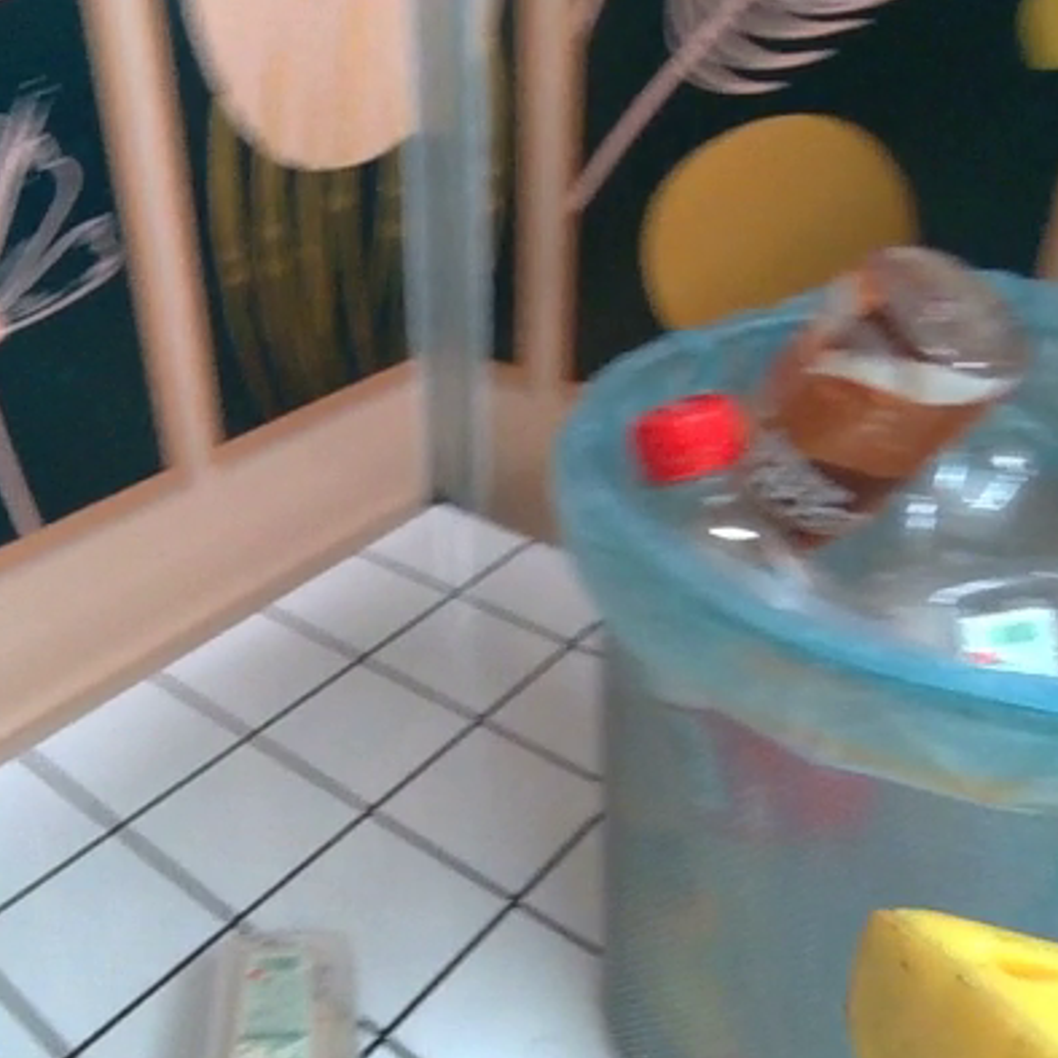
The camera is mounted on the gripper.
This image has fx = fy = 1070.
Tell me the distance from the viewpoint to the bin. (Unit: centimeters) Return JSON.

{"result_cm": 28.9}

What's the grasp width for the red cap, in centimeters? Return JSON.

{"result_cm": 2.3}

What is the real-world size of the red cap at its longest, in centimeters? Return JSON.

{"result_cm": 3.2}

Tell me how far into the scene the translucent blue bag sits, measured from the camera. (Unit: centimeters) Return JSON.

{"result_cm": 23.1}

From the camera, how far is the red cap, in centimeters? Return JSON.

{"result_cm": 29.7}

